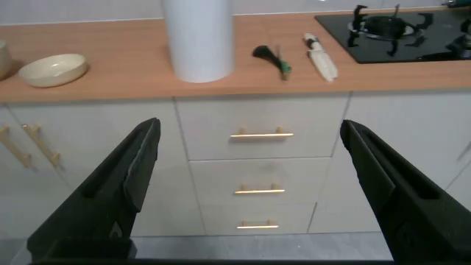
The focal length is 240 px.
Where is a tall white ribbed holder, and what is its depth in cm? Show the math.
Position in the image: (197, 37)
Edges: (169, 41), (233, 40)
Apparent span = √((233 − 169)² + (41 − 40)²) = 64 px
Physical span ≈ 12.7 cm
Depth = focal length × physical span / apparent span = 240 × 12.7 / 64 = 47.6 cm
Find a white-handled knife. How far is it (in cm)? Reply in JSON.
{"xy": [319, 56], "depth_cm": 55.6}
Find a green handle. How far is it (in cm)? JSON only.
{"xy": [285, 67], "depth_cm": 51.3}
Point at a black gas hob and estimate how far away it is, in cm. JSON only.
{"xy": [397, 29], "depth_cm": 65.5}
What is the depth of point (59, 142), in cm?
60.5
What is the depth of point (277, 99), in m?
0.51
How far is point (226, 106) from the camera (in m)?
0.53
